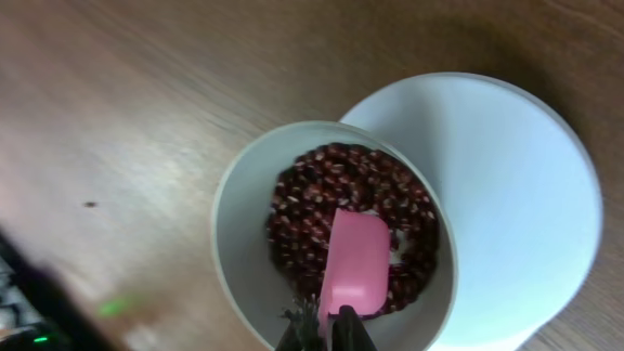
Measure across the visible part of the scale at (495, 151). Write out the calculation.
Real span ≈ 15.0 cm
Edge pixels: (452, 73), (514, 350)
Apparent span = √((514 - 452)² + (350 - 73)²) = 284 px
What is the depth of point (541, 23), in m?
0.177
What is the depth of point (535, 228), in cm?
15.8
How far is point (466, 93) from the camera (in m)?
0.162
